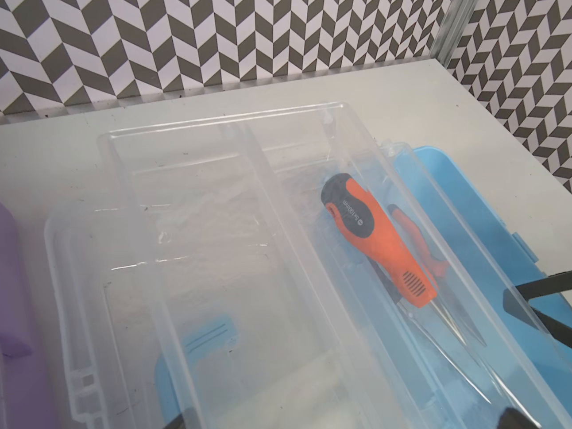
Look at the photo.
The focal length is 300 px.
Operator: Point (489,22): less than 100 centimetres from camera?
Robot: yes
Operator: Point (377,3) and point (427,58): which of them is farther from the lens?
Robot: point (427,58)
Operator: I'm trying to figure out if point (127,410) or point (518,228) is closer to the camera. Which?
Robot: point (127,410)
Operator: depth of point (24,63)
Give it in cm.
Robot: 35.1 centimetres
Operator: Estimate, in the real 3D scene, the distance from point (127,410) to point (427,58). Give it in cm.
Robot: 71.9 centimetres
